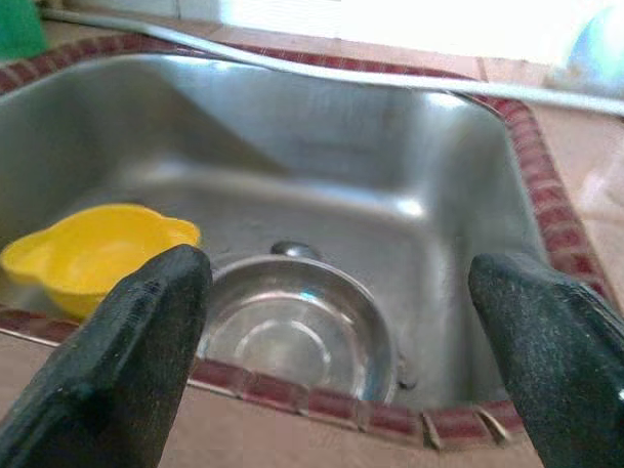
[request] Give the depth of the steel bowl @ x=293, y=338 relative to the camera.
[reply] It's roughly 33.4 centimetres from the lens.
[request] Give the depth of the spot at x=180, y=95 relative to the camera.
[reply] It's roughly 43.4 centimetres from the lens.
[request] Give the depth of the spot at x=498, y=98 relative to the camera.
[reply] It's roughly 34.9 centimetres from the lens.
[request] Give the depth of the spot at x=512, y=213 relative to the camera.
[reply] It's roughly 27.3 centimetres from the lens.
